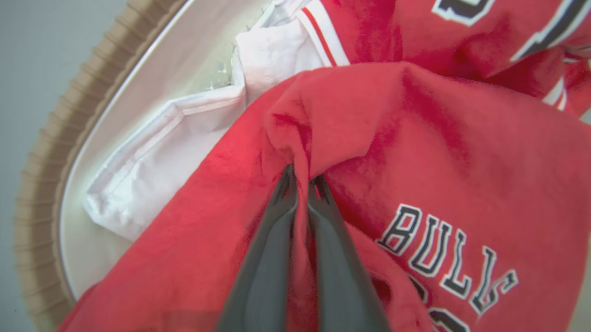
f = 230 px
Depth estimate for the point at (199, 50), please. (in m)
Approximately 0.103 meters
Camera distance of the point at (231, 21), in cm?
Approximately 10.9 centimeters
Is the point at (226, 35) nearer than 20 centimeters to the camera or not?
Yes
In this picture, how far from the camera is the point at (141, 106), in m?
Approximately 0.094 meters
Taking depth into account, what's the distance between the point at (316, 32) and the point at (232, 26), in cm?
Approximately 4.7 centimeters
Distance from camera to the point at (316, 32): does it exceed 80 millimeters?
Yes
